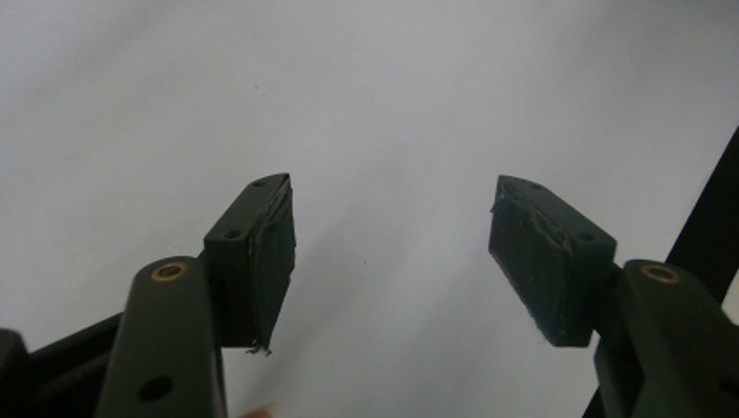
Along the viewing direction, how far away is the point at (447, 314)? No need to be exact.
0.15 m.

Calculate the distance from the point at (32, 84) to the point at (487, 225). No need to be exact.
0.19 m.

Can you estimate how far the point at (684, 366) is from the point at (447, 314)? No need to be exact.
0.10 m.

quick check: the point at (487, 225) or the point at (684, 366) closer to cam?
The point at (684, 366).

Does the point at (274, 274) appear deeper in the image than the point at (596, 82)?
No.

How far from the point at (138, 32) is the point at (274, 274)? No need to be exact.
0.14 m.

How much distance separates the camera from the point at (32, 84)? No need to be exact.
0.15 m.

